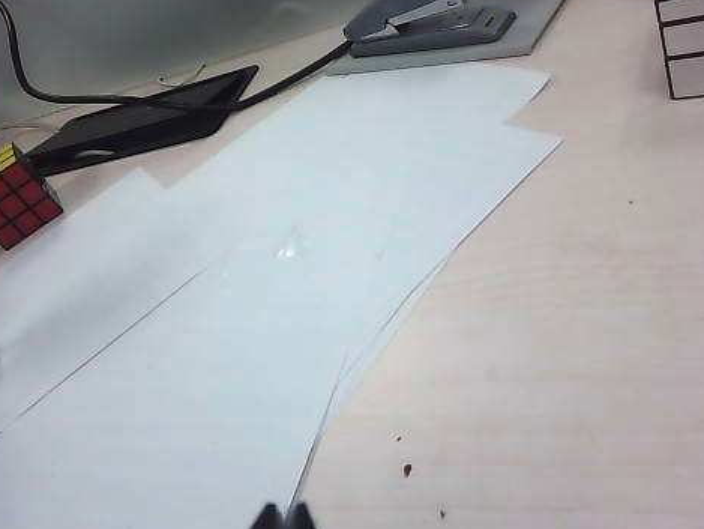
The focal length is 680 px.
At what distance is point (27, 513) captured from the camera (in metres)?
0.339

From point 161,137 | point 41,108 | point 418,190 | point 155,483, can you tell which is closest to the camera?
point 155,483

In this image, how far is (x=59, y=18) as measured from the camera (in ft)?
2.338

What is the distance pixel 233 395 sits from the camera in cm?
33.5

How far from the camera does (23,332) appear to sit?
46.8cm

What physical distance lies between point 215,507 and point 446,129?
0.842 ft

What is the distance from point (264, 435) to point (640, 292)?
0.172 meters

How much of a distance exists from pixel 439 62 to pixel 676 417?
0.328m

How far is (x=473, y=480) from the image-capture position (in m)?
0.251

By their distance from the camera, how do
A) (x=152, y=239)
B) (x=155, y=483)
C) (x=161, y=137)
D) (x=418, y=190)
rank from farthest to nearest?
1. (x=161, y=137)
2. (x=152, y=239)
3. (x=418, y=190)
4. (x=155, y=483)

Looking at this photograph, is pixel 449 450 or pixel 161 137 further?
pixel 161 137

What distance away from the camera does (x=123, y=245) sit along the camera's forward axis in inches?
19.56

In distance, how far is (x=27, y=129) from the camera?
808 millimetres

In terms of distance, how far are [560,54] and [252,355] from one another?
0.268 meters

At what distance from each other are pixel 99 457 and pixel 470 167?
9.80 inches

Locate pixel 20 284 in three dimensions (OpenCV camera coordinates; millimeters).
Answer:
(-254, 15, 524)

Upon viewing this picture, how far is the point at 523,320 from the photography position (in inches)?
11.50

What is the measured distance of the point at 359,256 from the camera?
37.1 centimetres

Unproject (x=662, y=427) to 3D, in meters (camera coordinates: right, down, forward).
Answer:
(0.105, 0.055, 0.235)

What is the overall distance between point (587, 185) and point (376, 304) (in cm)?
11.9

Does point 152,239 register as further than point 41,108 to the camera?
No

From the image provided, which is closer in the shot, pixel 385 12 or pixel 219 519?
pixel 219 519

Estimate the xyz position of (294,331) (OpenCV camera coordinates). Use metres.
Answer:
(-0.029, 0.034, 0.350)
